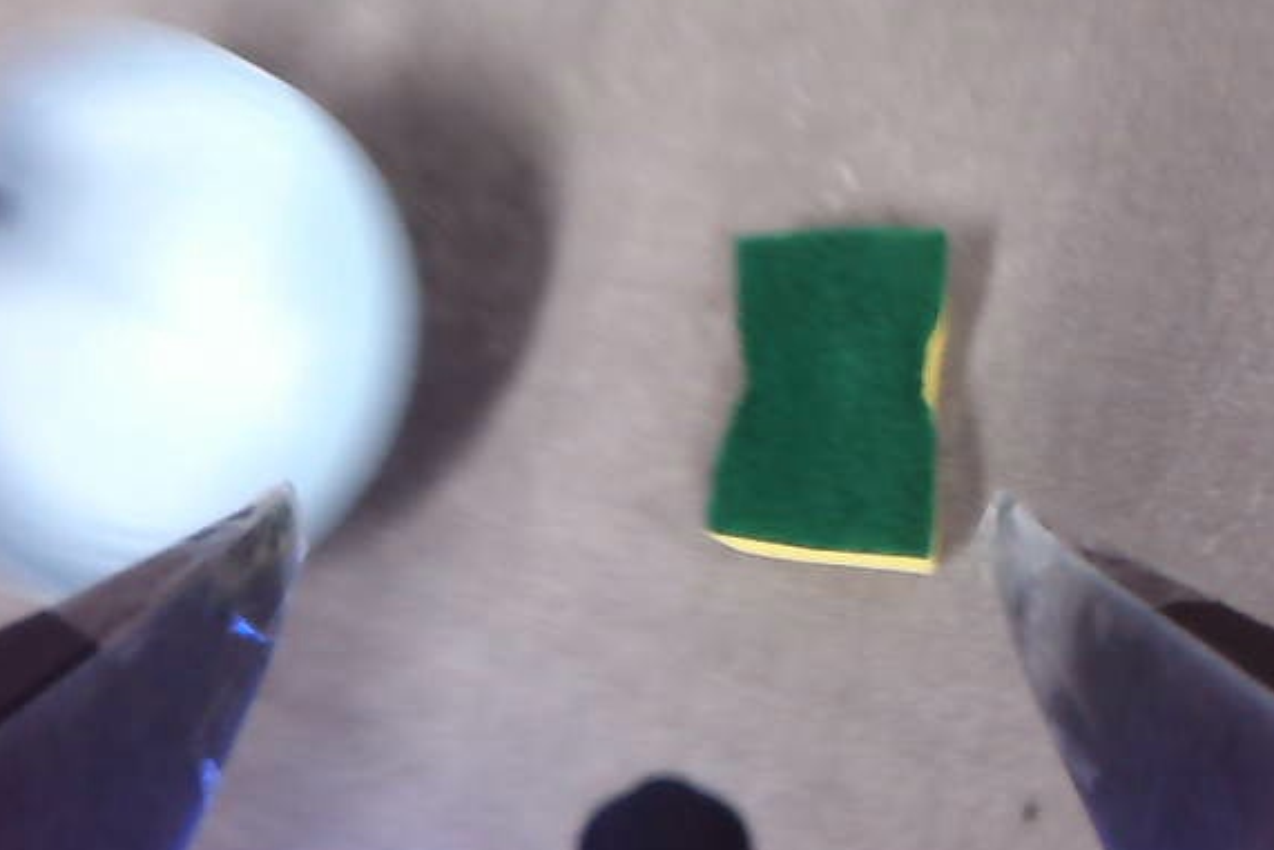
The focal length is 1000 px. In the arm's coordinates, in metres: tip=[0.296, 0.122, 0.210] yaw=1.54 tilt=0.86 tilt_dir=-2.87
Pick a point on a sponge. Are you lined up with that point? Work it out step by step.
Sponge: at (833, 393)
Spot straight below the gripper: (853, 678)
Error right in the image ≈ 0.005 m
Error up in the image ≈ 0.075 m
Image right, in the arm's axes = (cos(yaw), sin(yaw)) = (cos(1.54), sin(1.54)) = (0.031, 1.000)
Image up, in the arm's axes = (-sin(yaw), cos(yaw)) = (-1.000, 0.031)
Move = error right × image right + error up × image up = 0.005 × (0.031, 1.000) + 0.075 × (-1.000, 0.031) = (-0.075, 0.007) m
Goal = tip + move = (0.296, 0.122) + (-0.075, 0.007) = (0.221, 0.129) m
Length of the move = √((-0.075)² + 0.007²) = 0.075 m
Lined up (within 0.02 m)? 0.075 ≥ 0.02, so no
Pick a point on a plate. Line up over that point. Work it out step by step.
Plate: at (143, 297)
Spot straight below the gripper: (853, 678)
Error right in the image ≈ -0.263 m
Error up in the image ≈ 0.145 m
Image right, in the arm's axes = (cos(yaw), sin(yaw)) = (cos(1.54), sin(1.54)) = (0.031, 1.000)
Image up, in the arm's axes = (-sin(yaw), cos(yaw)) = (-1.000, 0.031)
Move = error right × image right + error up × image up = -0.263 × (0.031, 1.000) + 0.145 × (-1.000, 0.031) = (-0.153, -0.259) m
Goal = tip + move = (0.296, 0.122) + (-0.153, -0.259) = (0.143, -0.137) m
Length of the move = √((-0.153)² + (-0.259)²) = 0.301 m
Lined up before moving (within 0.02 m)? 0.301 ≥ 0.02, so no
